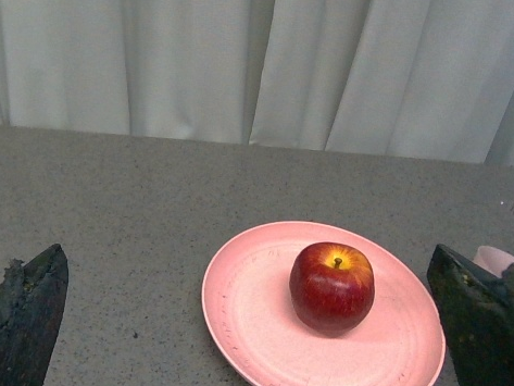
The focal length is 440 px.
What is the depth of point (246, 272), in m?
0.469
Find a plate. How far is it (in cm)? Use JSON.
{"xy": [370, 373], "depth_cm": 38.2}
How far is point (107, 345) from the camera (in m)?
0.400
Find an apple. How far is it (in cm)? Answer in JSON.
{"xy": [330, 281], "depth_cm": 37.8}
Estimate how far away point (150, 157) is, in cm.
69.0
